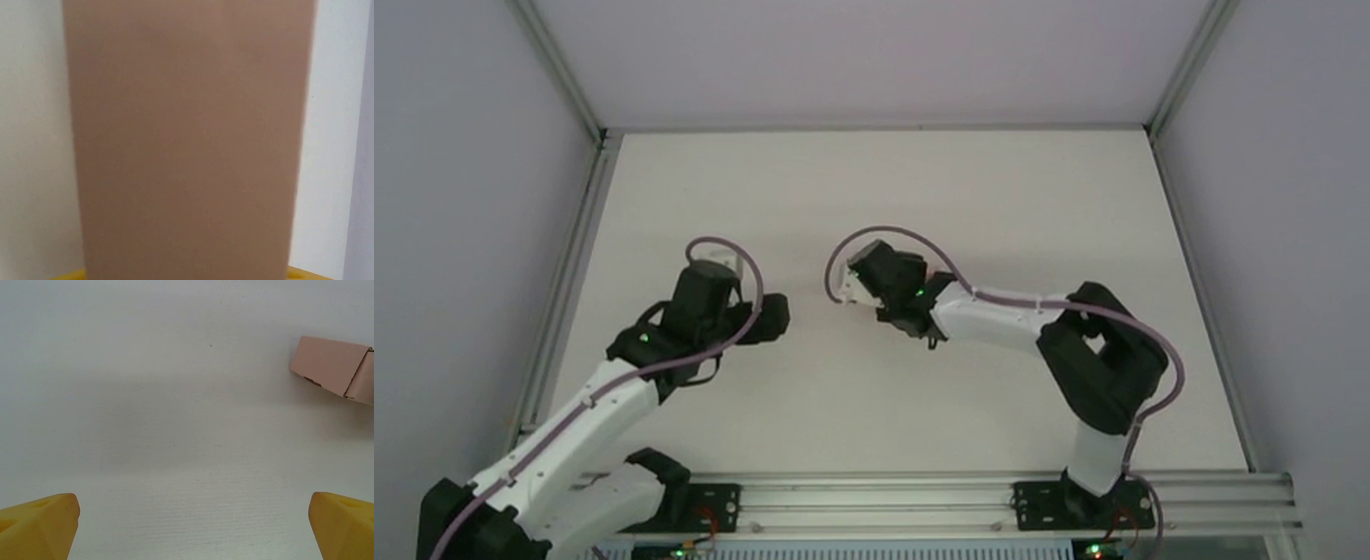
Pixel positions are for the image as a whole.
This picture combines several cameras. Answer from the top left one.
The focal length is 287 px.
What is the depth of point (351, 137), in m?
0.391
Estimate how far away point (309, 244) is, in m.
0.358
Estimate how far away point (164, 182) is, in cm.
5.5
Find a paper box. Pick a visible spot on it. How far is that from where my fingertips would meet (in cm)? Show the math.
Where the fingertips would meet: pixel (184, 276), depth ≈ 9.4 cm
Paper box: pixel (188, 169), depth ≈ 5.4 cm
Ahead = object depth − fingertip depth = 5.4 − 9.4 = -4.0 cm
Right of the fingertips ≈ 0.0 cm
Down from the fingertips ≈ -3.5 cm
Distance = √(ahead² + right² + down²) = √((-4.0)² + 0.0² + (-3.5)²) = 5.3 cm
